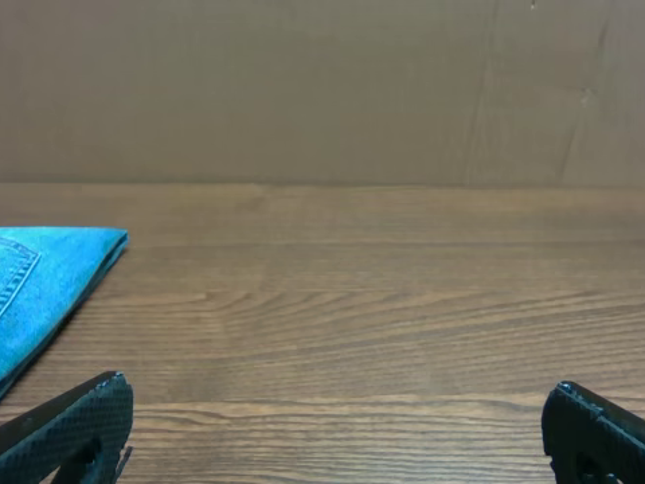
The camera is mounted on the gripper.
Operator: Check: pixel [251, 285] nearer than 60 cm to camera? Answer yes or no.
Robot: Yes.
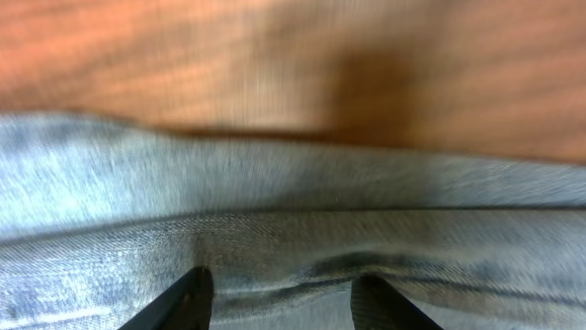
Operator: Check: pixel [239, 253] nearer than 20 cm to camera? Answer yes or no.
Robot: Yes.
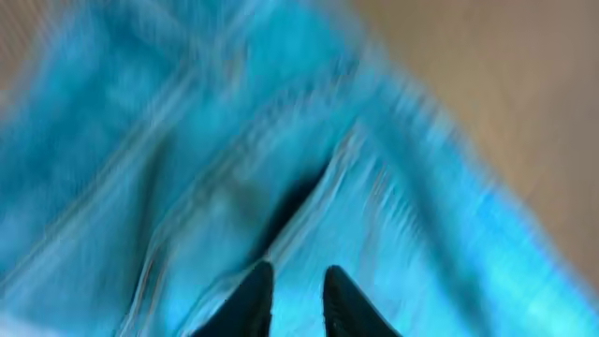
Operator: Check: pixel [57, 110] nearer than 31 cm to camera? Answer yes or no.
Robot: Yes.
